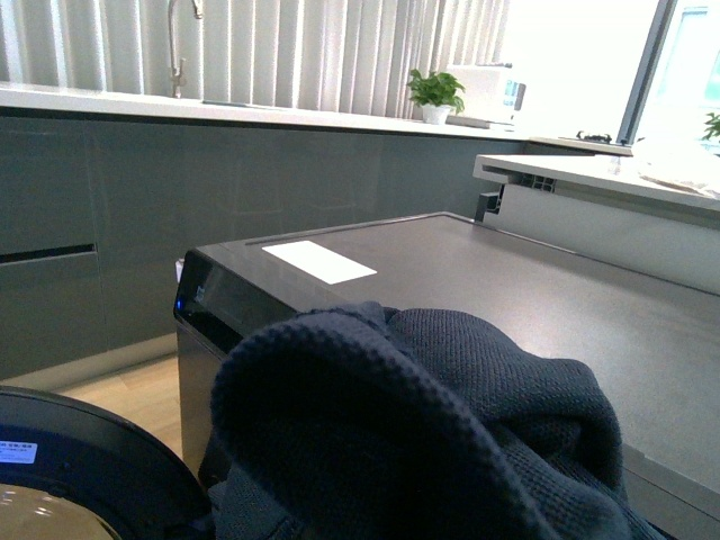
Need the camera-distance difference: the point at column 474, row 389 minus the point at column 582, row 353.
Looks like -0.33 m.
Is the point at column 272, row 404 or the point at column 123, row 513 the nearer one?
The point at column 272, row 404 is the nearer one.
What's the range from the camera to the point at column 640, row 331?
I'd say 0.47 m.
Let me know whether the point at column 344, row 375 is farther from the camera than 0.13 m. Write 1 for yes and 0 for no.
0
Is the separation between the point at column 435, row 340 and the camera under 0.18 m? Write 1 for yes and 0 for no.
1
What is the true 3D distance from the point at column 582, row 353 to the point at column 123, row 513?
Just about 0.53 m.
